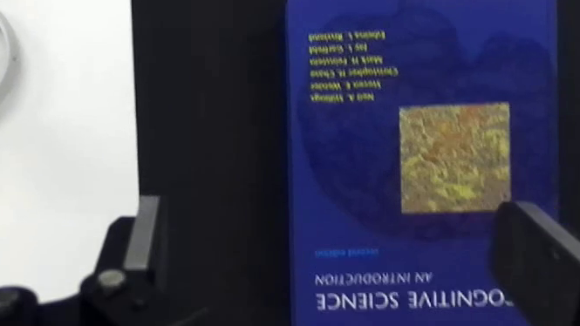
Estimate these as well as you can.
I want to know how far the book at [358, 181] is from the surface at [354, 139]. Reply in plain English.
approx 0.029 m
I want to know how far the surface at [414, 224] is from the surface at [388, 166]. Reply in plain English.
approx 0.044 m
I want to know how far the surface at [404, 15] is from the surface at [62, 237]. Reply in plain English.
approx 0.298 m
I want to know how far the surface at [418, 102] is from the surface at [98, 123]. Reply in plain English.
approx 0.232 m
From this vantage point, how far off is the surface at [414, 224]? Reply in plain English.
Depth: 0.426 m.
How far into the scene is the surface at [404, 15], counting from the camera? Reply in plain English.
Its depth is about 0.416 m.
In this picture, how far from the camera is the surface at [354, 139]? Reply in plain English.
Maybe 0.418 m.
